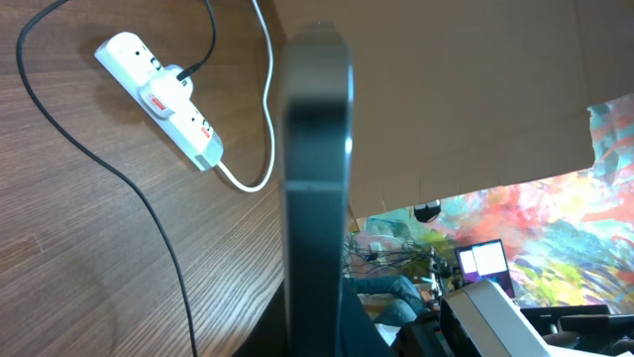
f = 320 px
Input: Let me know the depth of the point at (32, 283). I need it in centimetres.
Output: 27.7 centimetres
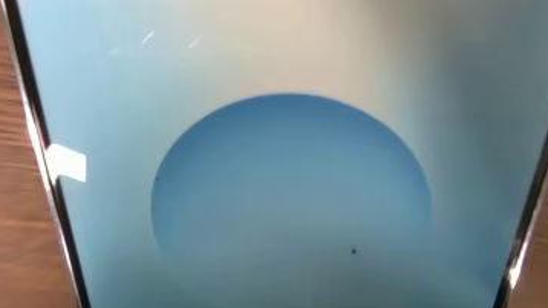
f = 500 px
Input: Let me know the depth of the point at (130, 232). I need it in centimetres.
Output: 7.7 centimetres
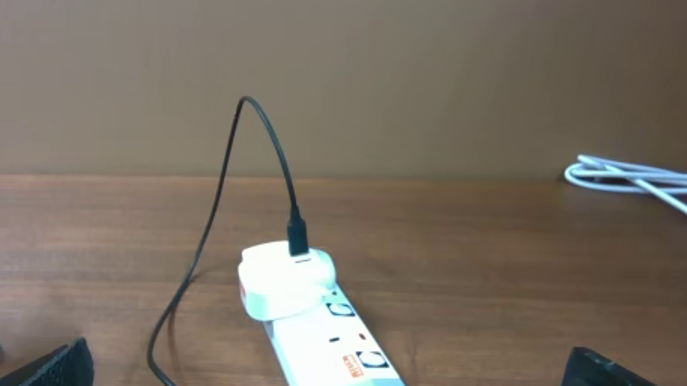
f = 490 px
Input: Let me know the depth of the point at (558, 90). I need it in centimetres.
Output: 60.5 centimetres
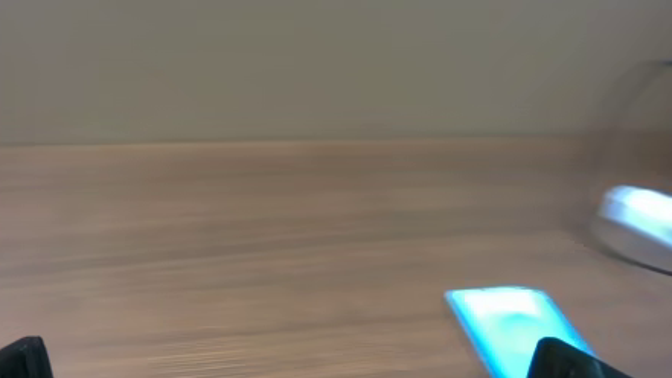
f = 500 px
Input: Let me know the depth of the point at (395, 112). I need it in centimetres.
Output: 66.8 centimetres
